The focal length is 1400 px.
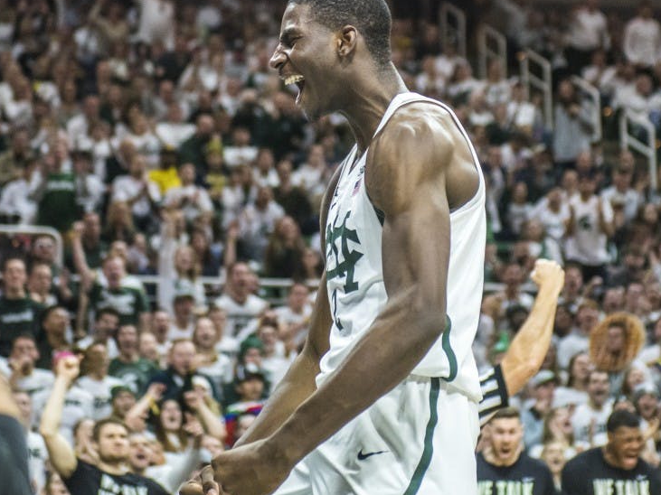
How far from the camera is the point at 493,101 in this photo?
18.4 meters

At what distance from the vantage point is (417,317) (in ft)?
10.4

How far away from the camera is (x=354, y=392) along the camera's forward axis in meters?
3.16

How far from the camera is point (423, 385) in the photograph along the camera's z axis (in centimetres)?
337

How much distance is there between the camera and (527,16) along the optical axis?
2142 cm

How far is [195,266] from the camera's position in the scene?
1310cm

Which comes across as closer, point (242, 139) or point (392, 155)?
point (392, 155)

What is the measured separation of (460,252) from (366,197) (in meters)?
0.27

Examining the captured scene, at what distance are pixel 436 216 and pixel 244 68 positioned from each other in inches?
584

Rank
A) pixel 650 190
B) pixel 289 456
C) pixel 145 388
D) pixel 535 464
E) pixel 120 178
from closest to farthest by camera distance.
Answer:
pixel 289 456
pixel 535 464
pixel 145 388
pixel 120 178
pixel 650 190

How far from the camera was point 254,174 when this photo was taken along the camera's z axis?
593 inches

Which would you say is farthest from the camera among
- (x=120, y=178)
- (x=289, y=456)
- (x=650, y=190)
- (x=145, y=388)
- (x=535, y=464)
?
(x=650, y=190)

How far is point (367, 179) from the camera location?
3.42m

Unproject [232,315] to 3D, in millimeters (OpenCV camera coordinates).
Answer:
(-901, 630, 12872)

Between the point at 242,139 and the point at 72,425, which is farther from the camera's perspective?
the point at 242,139

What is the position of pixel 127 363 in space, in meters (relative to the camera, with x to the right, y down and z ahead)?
(-1.60, 0.92, 10.98)

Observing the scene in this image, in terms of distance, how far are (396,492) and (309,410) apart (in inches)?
12.0

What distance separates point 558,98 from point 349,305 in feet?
51.9

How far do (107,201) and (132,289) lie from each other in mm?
2324

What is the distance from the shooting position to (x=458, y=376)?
3.40 metres

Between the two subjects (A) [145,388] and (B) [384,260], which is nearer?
(B) [384,260]

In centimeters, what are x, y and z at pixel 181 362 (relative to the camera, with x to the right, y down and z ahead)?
(-115, 89, 1073)

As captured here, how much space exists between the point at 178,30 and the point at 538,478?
11011 millimetres
